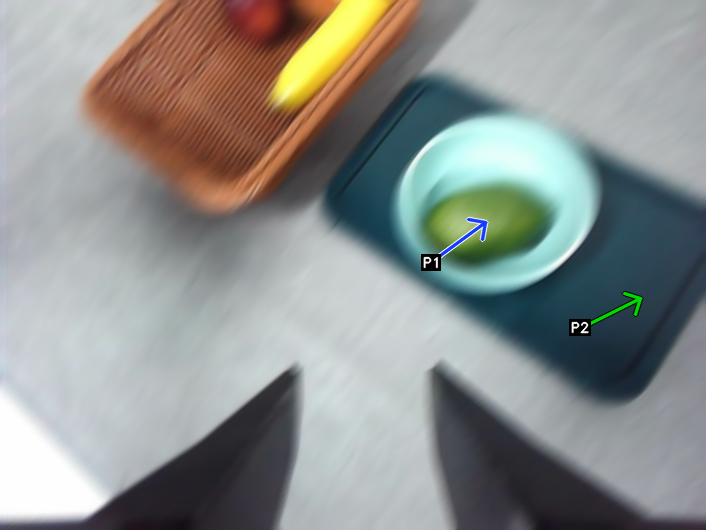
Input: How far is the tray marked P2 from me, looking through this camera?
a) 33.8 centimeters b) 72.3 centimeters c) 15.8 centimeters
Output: a
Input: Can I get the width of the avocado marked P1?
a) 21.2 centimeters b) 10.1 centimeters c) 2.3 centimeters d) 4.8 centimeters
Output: d
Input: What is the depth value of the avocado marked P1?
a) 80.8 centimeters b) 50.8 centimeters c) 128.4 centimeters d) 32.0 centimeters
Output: d
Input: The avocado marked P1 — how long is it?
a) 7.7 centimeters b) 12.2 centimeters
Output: a
